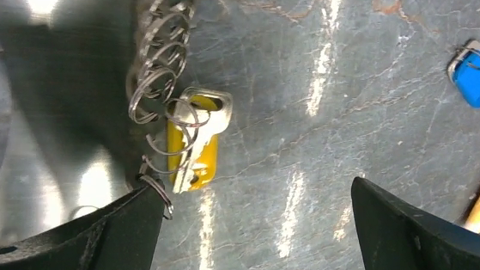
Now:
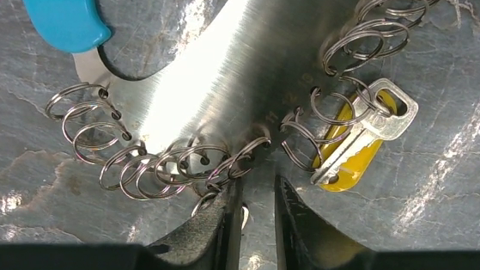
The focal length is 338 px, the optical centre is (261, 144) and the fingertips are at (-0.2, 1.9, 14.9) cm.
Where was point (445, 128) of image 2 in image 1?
[264, 96]
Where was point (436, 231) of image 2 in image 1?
[299, 169]
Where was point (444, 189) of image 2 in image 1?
[288, 139]
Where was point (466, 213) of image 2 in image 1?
[315, 145]
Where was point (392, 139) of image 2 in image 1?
[225, 128]
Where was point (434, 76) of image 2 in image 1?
[231, 61]
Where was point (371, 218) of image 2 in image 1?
[244, 187]
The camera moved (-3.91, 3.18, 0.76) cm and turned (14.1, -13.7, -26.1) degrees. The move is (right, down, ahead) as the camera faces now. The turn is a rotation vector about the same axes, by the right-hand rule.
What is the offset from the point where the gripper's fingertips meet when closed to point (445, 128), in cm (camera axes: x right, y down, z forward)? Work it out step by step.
In image 1: (264, 96)
Lens distortion: small
Corrected for the turn = (264, 96) rotated by (-14.1, 13.7, 26.1) degrees = (347, 202)
Parallax in x = 347 - 445 = -98 px
Pixels from centre = 347 - 261 = 86 px
Depth = (focal length * move right - pixels from centre * move ahead) / parallax = (338 * (-3.91) - 86 * 0.76) / (-98) = (-1321.58 - 65.36) / (-98) = -1386.94 / (-98) = 14.2 cm
Right of the camera = (x - centre x) * depth / focal length = (445 - 261) * 14.2 / 338 = 7.7 cm
Down from the camera = (y - centre y) * depth / focal length = (128 - 144) * 14.2 / 338 = -0.7 cm
Offset = (right, down, depth) - fingertips = (7.7, -0.7, 14.2) - (-0.2, 1.9, 14.9) = (7.9, -2.6, -0.7) cm
Is that point where the fingertips would close? no
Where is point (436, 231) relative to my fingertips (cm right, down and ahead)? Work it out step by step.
In image 1: (299, 169)
Lens distortion: small
Corrected for the turn = (299, 169) rotated by (-14.1, 13.7, 26.1) degrees = (350, 293)
Parallax in x = 350 - 436 = -86 px
Pixels from centre = 350 - 261 = 89 px
Depth = (focal length * move right - pixels from centre * move ahead) / parallax = (338 * (-3.91) - 89 * 0.76) / (-86) = (-1321.58 - 67.64) / (-86) = -1389.22 / (-86) = 16.2 cm
Right of the camera = (x - centre x) * depth / focal length = (436 - 261) * 16.2 / 338 = 8.4 cm
Down from the camera = (y - centre y) * depth / focal length = (231 - 144) * 16.2 / 338 = 4.2 cm
Offset = (right, down, depth) - fingertips = (8.4, 4.2, 16.2) - (-0.2, 1.9, 14.9) = (8.6, 2.3, 1.3) cm
Is that point where the fingertips would close? no
